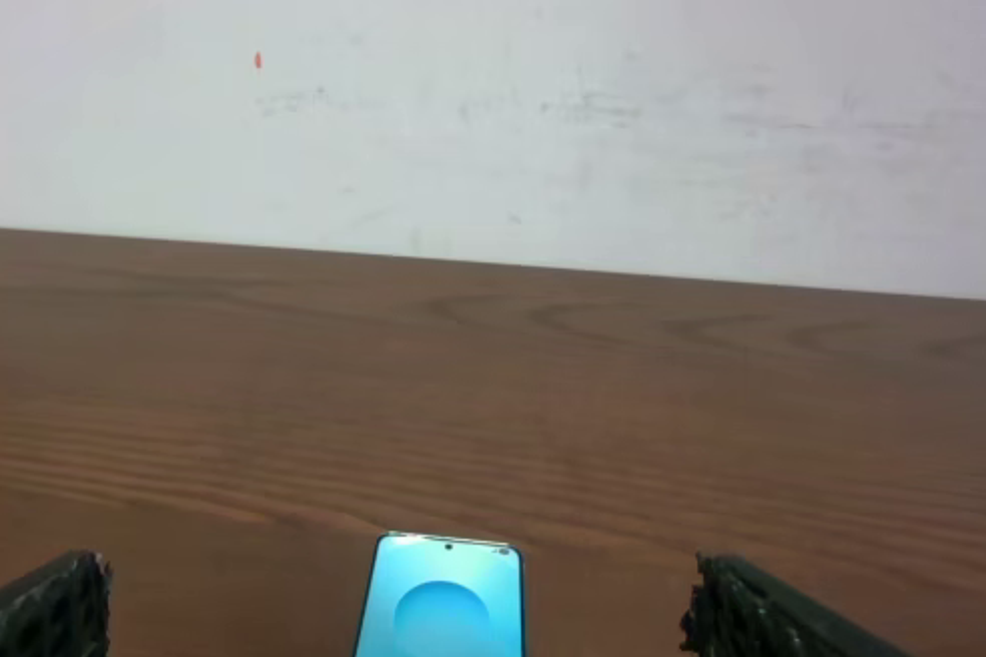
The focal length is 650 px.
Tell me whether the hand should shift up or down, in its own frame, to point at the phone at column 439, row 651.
down
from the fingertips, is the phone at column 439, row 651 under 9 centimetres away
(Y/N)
N
